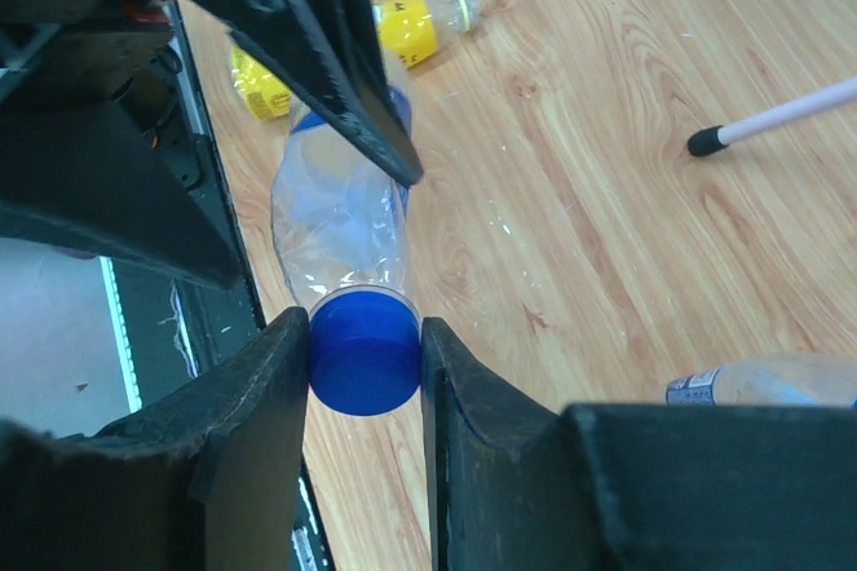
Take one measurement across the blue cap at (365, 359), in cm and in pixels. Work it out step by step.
Real size ≈ 3.2 cm
Edges: (365, 291), (365, 415)
Size in the image = 415 − 291 = 124 px
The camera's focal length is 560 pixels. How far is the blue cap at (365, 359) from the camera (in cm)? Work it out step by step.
Depth = focal length × real size / size in the image = 560 × 3.2 / 124 = 14.5 cm
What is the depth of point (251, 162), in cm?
50.7
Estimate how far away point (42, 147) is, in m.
0.159
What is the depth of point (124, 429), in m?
0.074
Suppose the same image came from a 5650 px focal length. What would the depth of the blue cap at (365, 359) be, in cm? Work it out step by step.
Depth = focal length × real size / size in the image = 5650 × 3.2 / 124 = 145.8 cm
